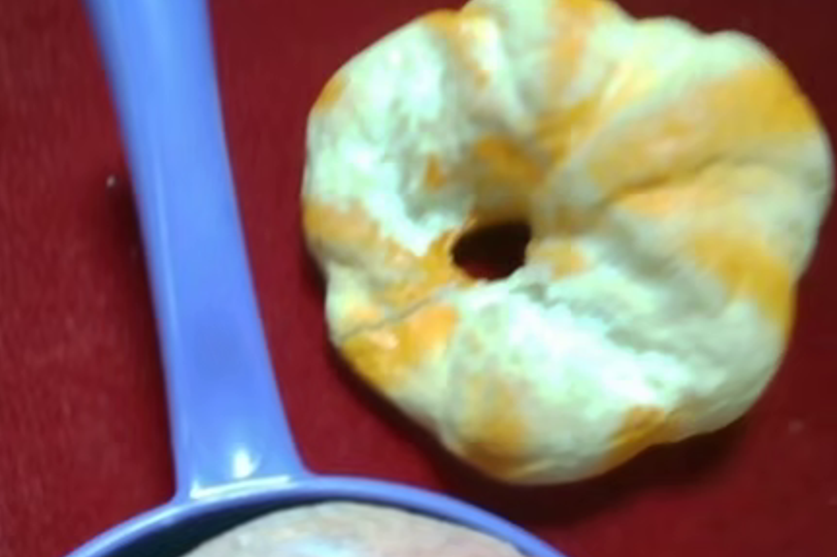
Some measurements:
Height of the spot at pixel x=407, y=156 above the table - 0.8 inches.
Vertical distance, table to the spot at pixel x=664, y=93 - 1.8 inches.
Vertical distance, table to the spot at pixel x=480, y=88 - 1.3 inches.
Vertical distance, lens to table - 9.4 inches.
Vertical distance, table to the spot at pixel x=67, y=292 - 0.0 inches.
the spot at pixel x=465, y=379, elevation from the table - 0.8 inches.
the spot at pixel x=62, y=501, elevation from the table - 0.0 inches.
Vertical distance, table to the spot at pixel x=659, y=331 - 1.3 inches.
